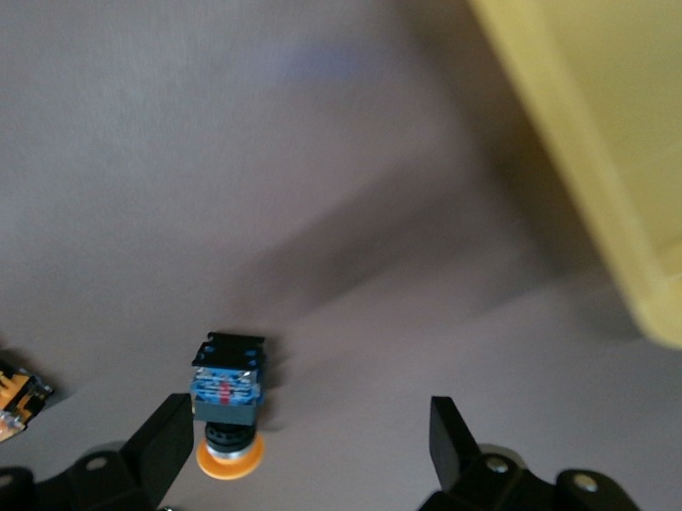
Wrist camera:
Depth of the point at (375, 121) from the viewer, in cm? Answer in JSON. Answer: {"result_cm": 18.1}
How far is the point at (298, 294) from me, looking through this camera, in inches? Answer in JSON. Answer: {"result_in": 8.7}
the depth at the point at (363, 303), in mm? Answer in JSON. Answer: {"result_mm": 223}
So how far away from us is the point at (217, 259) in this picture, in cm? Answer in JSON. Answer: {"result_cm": 21.2}
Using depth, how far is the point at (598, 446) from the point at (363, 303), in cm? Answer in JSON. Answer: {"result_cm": 19.1}
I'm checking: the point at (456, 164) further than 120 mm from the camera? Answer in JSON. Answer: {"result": true}
